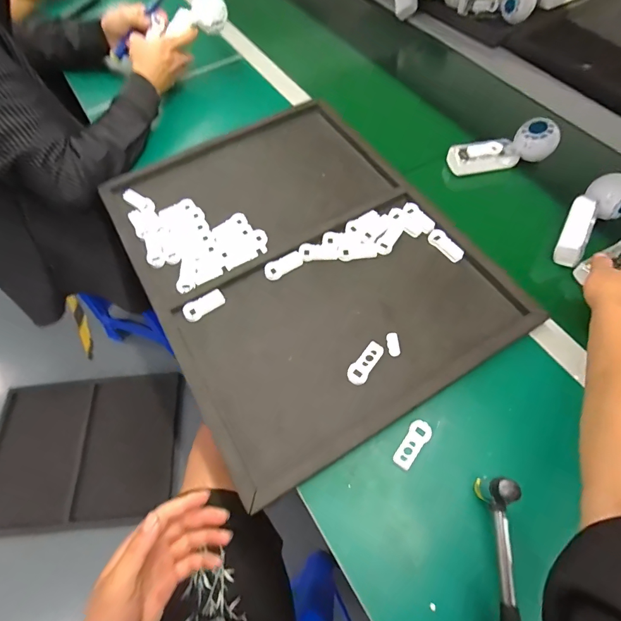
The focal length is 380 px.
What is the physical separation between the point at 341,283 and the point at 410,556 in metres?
0.328

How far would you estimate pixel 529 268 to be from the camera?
59.8cm

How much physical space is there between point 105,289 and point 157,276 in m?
0.430

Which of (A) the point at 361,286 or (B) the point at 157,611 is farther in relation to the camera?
(A) the point at 361,286

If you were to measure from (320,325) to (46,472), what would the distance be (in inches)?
40.16

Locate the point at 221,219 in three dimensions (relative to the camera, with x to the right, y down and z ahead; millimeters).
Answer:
(-136, -138, 575)

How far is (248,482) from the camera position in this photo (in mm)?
399

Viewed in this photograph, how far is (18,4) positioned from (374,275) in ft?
3.327

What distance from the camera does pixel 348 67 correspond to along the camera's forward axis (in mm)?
855

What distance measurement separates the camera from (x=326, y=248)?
1.804 feet

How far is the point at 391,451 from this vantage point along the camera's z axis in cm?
42.9

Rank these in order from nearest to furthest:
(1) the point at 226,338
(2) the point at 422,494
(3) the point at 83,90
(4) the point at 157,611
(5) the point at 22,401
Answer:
(4) the point at 157,611 < (2) the point at 422,494 < (1) the point at 226,338 < (3) the point at 83,90 < (5) the point at 22,401

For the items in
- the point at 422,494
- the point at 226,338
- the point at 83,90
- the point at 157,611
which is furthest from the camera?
the point at 83,90

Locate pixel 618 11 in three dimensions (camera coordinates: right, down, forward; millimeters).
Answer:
(678, -659, 831)

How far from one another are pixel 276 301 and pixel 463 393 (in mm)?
265

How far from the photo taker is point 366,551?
38.5 cm

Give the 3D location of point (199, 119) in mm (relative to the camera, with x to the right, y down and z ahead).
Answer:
(-225, -387, 765)

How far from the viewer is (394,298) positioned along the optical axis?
1.685 ft

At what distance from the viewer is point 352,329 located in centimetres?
49.0

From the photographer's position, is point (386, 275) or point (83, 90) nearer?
point (386, 275)

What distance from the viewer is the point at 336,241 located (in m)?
0.553

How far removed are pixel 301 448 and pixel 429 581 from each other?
175mm

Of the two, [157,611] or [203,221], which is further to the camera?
[203,221]
